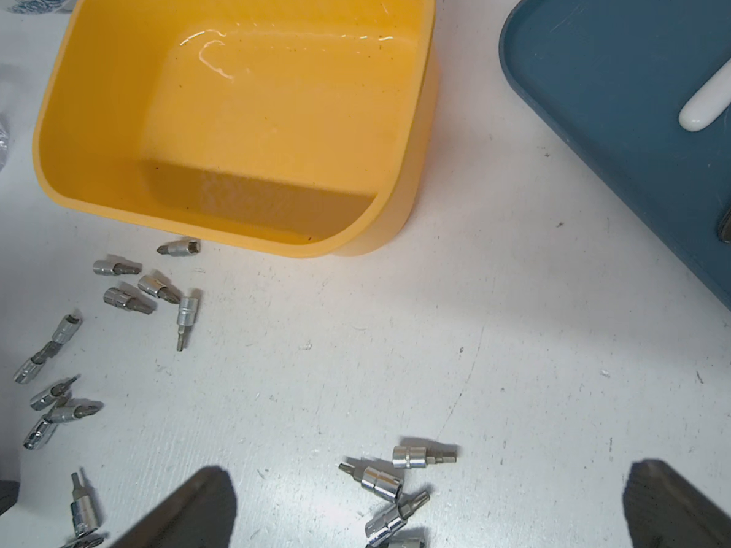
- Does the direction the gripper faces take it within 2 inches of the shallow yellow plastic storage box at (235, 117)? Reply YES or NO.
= NO
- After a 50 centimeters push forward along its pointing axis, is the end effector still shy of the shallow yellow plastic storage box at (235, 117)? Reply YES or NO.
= NO
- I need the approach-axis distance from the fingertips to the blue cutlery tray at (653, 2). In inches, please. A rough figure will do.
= 8
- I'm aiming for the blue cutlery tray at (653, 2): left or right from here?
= right
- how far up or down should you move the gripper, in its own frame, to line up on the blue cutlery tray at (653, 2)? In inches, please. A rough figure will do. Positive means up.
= 4
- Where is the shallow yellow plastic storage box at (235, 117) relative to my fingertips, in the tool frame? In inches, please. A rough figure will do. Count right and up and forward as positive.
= [-4, 1, 9]
